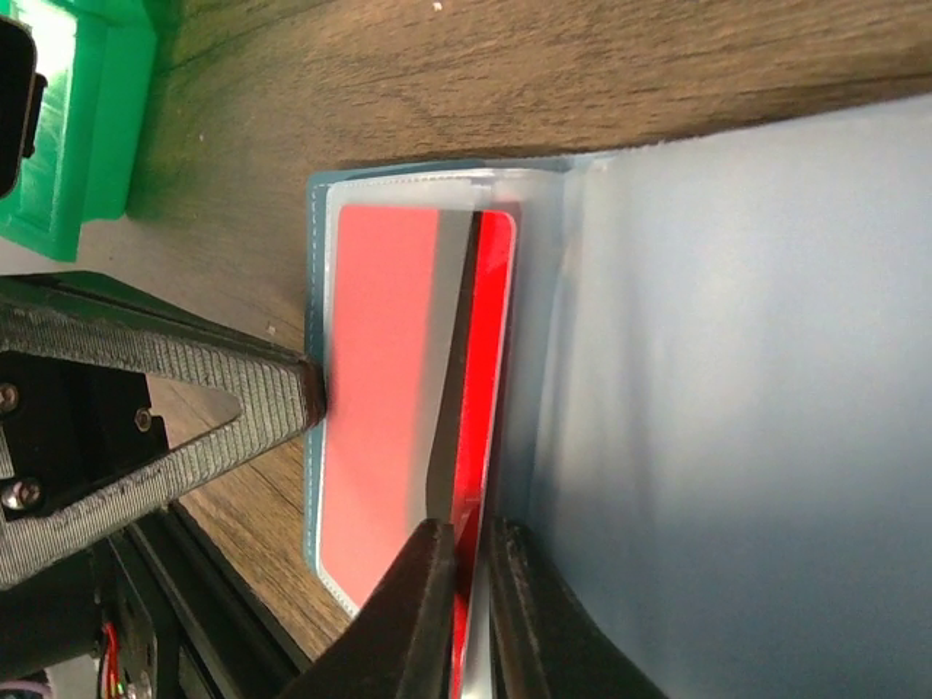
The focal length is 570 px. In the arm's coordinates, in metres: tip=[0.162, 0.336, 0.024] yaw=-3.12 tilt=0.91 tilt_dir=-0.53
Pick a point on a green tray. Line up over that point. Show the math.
Green tray: pixel (95, 44)
Spot straight below the gripper: (472, 554)
Error right in the picture ≈ -0.187 m
Error up in the picture ≈ 0.149 m
Picture right, in the arm's axes = (cos(yaw), sin(yaw)) = (cos(-3.12), sin(-3.12)) = (-1.000, -0.022)
Picture up, in the arm's axes = (-sin(yaw), cos(yaw)) = (0.022, -1.000)
Move = error right · picture right + error up · picture up = -0.187 · (-1.000, -0.022) + 0.149 · (0.022, -1.000) = (0.190, -0.145) m
Goal = tip + move = (0.162, 0.336) + (0.190, -0.145) = (0.352, 0.191) m
Distance to move = √(0.190² + (-0.145)²) = 0.239 m
Lined up already (within 0.02 m)? 0.239 ≥ 0.02, so no
